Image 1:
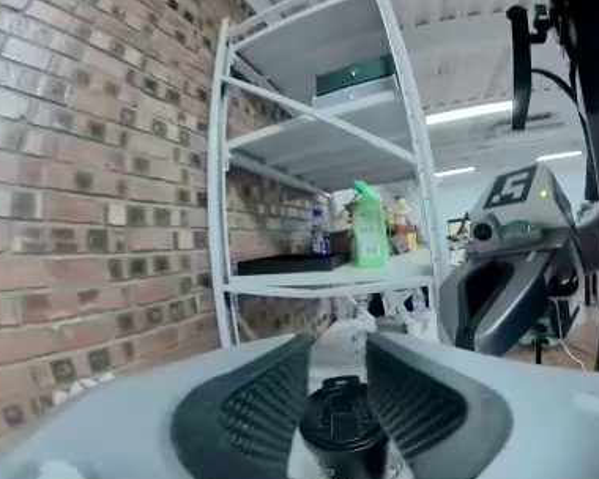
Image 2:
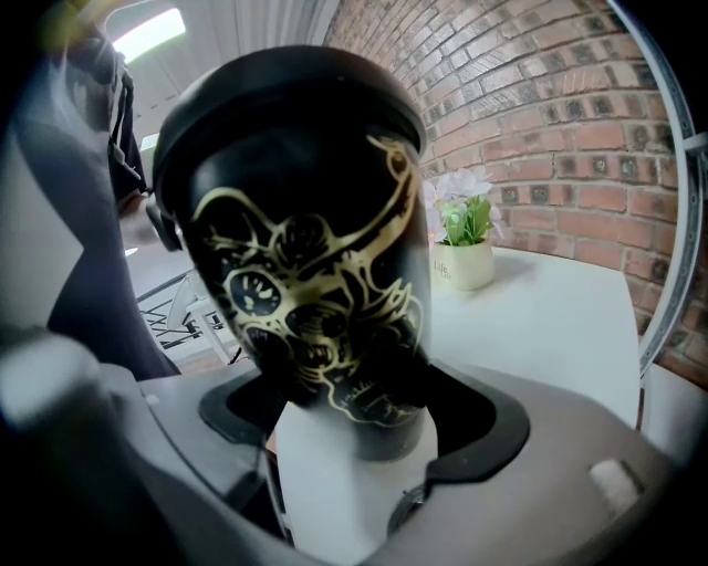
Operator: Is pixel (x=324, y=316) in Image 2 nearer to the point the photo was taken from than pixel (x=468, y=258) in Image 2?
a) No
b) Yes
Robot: b
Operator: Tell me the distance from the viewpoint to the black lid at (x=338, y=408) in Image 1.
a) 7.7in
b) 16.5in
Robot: a
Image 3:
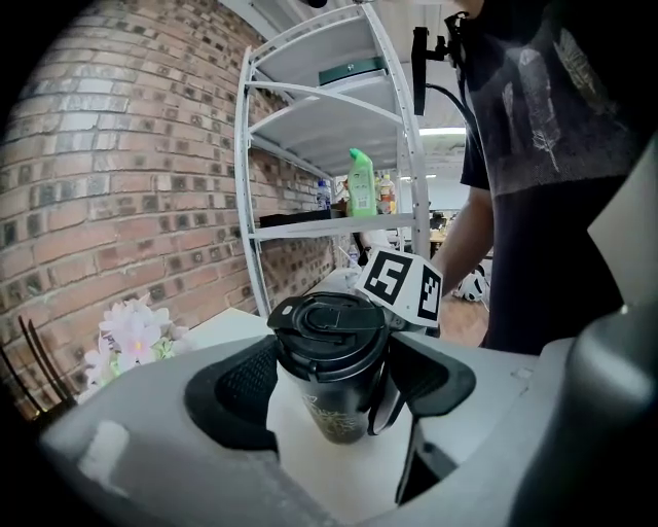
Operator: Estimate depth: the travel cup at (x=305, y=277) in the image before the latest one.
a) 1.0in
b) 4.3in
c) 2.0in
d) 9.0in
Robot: c
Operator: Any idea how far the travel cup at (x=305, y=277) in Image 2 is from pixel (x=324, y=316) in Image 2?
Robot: 0.6in
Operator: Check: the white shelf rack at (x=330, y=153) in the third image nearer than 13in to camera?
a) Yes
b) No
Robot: b
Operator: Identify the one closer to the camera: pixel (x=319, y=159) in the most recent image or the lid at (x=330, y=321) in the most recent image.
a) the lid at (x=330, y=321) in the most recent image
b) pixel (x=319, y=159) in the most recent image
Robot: a
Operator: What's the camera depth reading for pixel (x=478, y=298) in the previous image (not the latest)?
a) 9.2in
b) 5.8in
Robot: a
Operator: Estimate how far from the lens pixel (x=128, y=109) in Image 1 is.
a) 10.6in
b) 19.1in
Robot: b
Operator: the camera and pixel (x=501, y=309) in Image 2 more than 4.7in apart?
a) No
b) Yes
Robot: b
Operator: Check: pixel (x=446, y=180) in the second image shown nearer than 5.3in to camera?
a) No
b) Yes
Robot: a
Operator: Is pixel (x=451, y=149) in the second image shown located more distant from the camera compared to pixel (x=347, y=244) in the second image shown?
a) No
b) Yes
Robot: b
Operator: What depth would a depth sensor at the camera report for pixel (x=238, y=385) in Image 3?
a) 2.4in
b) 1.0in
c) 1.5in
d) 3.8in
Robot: a
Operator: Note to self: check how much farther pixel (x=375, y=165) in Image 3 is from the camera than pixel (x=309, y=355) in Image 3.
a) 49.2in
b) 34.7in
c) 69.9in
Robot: b
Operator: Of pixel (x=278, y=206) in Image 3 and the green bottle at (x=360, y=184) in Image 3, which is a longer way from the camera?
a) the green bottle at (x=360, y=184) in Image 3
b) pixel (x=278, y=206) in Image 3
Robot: b
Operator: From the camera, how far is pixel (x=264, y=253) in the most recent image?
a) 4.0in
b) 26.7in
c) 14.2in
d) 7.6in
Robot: b
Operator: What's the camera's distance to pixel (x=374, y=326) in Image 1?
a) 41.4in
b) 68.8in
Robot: a
